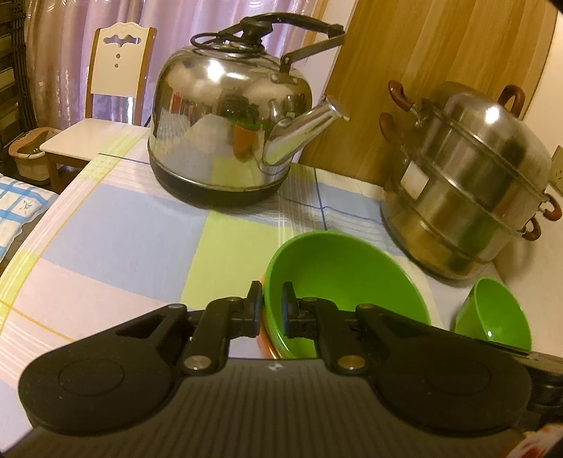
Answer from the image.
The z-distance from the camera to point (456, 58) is 346 millimeters.
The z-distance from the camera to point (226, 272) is 283 millimeters.
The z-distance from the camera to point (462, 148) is 270 millimeters.
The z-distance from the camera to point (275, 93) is 271 millimeters.
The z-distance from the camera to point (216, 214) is 344 millimeters.
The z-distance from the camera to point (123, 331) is 70 millimeters.
